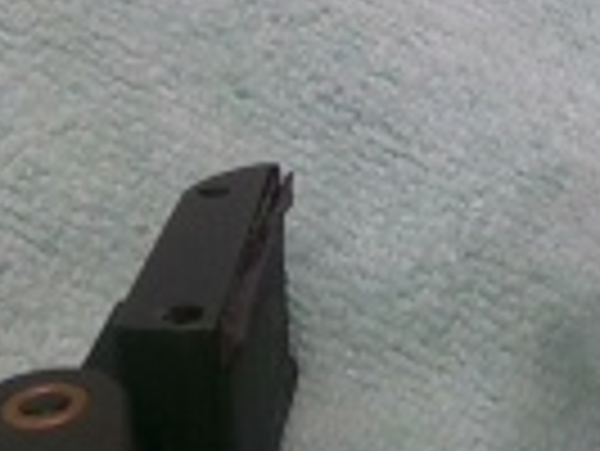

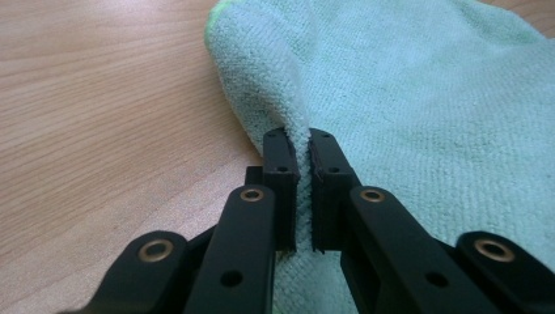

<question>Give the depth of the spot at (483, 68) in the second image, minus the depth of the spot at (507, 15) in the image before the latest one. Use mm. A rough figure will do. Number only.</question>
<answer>61</answer>
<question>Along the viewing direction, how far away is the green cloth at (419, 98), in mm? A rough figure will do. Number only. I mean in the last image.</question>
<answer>165</answer>
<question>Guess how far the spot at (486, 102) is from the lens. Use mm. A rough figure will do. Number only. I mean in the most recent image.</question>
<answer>152</answer>
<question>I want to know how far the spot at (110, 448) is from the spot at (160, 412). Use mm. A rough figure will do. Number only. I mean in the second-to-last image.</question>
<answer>6</answer>
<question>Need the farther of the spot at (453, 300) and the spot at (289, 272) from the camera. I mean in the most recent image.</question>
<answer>spot at (289, 272)</answer>
